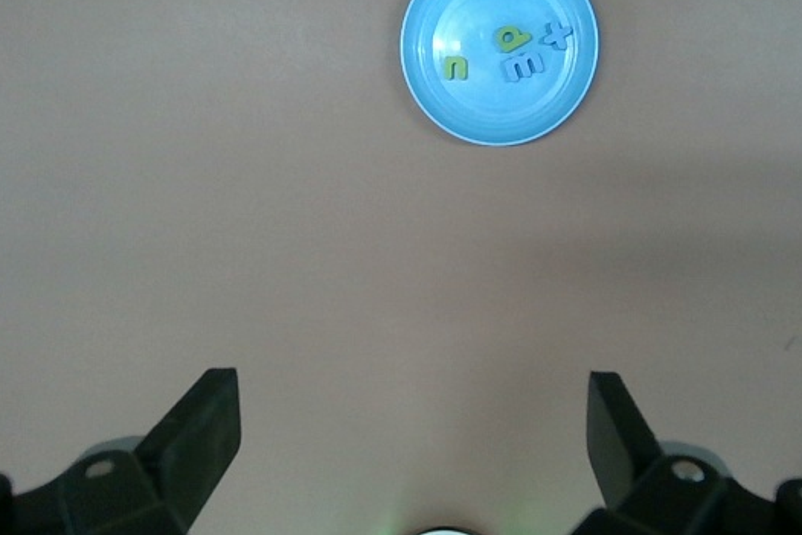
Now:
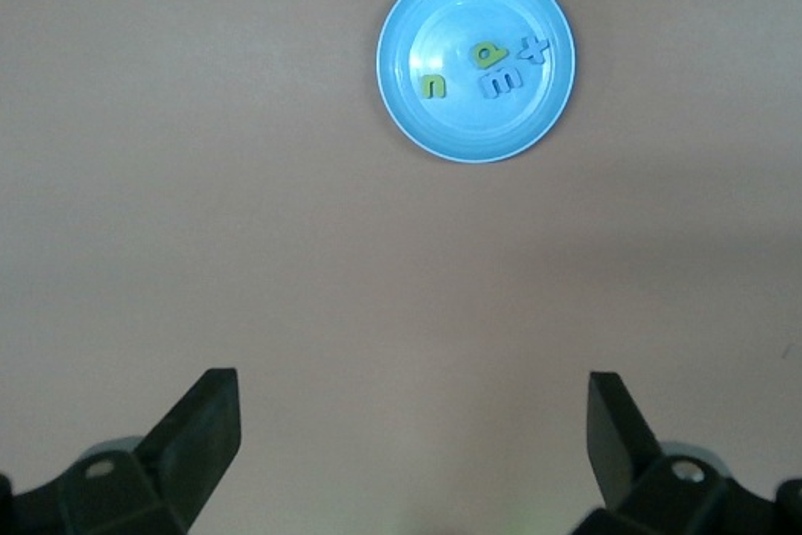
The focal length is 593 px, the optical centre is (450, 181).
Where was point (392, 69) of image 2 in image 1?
[415, 48]
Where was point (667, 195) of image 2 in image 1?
[681, 186]
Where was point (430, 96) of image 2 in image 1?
[452, 78]
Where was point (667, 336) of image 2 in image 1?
[674, 325]
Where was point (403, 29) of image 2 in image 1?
[428, 9]
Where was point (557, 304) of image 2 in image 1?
[567, 290]
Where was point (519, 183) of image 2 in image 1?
[535, 168]
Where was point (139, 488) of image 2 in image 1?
on the gripper
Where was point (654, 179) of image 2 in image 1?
[670, 169]
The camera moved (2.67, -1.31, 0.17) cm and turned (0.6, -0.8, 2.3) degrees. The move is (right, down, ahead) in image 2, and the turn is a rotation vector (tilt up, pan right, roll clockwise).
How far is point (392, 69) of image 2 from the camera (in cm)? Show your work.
Match in image 1: (415, 48)
Lens distortion: small
Without the rotation = (415, 48) rotated by (-0.6, 0.8, -2.3) degrees = (418, 56)
Shift in x = 418 - 392 = 26 px
Pixels from centre = 418 - 450 = -32 px
Depth = (focal length * move right - pixels from centre * move ahead) / shift = (593 * 2.67 - (-32) * 0.17) / 26 = (1583.31 - (-5.44)) / 26 = 1588.75 / 26 = 61.1 cm
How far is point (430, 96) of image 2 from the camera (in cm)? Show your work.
Match in image 1: (452, 78)
Lens distortion: small
Without the rotation = (452, 78) rotated by (-0.6, 0.8, -2.3) degrees = (456, 84)
Shift in x = 456 - 430 = 26 px
Pixels from centre = 456 - 450 = 6 px
Depth = (focal length * move right - pixels from centre * move ahead) / shift = (593 * 2.67 - 6 * 0.17) / 26 = (1583.31 - 1.02) / 26 = 1582.29 / 26 = 60.9 cm
